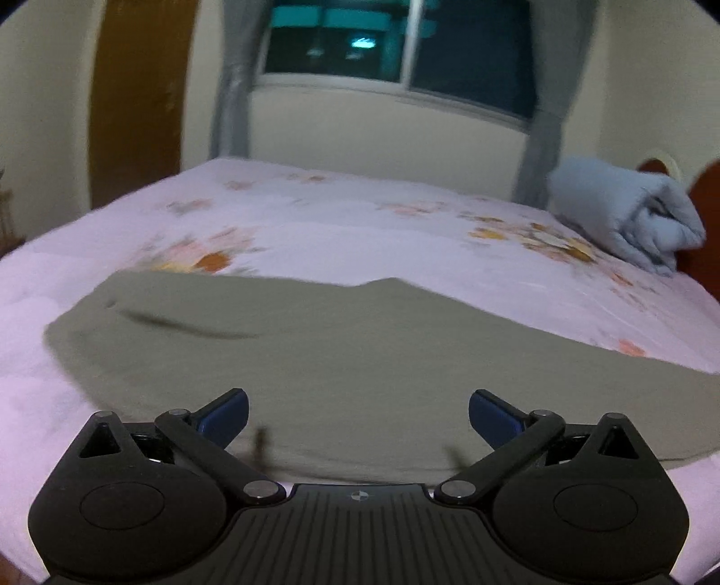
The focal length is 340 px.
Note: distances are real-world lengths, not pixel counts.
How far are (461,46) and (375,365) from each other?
1972mm

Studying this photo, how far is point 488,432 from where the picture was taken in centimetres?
11.9

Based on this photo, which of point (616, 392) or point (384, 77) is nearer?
point (616, 392)

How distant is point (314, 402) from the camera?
23.2 cm

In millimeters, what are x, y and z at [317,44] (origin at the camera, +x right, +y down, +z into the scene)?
(-244, -1479, 1408)

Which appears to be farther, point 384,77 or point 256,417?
point 384,77

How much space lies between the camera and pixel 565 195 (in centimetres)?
110.8

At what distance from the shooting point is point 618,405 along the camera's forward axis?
269 mm

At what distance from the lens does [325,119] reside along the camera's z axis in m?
1.571

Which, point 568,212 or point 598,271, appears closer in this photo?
point 598,271

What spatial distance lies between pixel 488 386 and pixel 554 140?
1.860 meters

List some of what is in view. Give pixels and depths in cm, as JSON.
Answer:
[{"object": "bed", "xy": [360, 234], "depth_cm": 59.4}, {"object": "olive pants", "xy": [360, 356], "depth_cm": 28.5}]

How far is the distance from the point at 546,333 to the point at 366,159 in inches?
61.32

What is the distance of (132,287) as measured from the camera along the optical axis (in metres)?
0.314

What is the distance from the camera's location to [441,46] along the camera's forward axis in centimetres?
139.7

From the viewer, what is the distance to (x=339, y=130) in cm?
159.6

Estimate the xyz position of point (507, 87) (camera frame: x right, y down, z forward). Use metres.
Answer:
(0.839, -1.301, 1.489)

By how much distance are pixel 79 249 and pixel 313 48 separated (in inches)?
66.96
